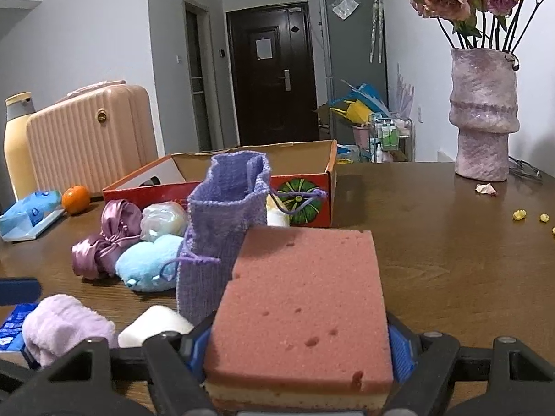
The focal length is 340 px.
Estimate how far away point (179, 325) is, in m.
0.178
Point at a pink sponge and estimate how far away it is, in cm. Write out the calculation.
Position in the image: (300, 300)
Endpoints: (216, 316), (387, 321)
Apparent size = √((387 - 216)² + (321 - 316)²) = 171 px
Actual size ≈ 6.2 cm
Distance from the camera = focal length · actual size / apparent size = 340 · 6.2 / 171 = 12.3 cm
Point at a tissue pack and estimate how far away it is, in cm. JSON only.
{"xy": [27, 214], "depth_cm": 46.6}
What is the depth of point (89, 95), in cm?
54.7
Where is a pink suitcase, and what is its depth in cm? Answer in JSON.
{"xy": [89, 135], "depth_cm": 58.2}
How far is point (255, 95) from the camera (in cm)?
459.3
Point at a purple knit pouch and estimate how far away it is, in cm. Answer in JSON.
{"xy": [227, 227], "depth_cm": 15.6}
